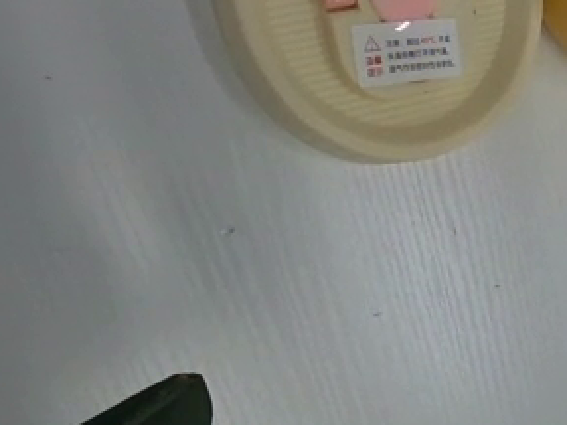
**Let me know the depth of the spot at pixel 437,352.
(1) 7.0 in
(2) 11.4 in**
2

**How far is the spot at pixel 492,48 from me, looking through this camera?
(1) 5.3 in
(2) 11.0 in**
2

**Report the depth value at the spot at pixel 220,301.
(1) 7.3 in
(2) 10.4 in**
2

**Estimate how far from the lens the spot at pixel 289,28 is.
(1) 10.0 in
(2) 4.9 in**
1

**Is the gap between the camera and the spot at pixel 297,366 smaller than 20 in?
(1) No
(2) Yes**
2

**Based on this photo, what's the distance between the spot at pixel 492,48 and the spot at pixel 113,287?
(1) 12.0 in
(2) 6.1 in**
2

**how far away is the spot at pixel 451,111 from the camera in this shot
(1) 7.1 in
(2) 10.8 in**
2

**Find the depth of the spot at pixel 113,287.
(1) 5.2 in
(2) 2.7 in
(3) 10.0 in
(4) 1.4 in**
3

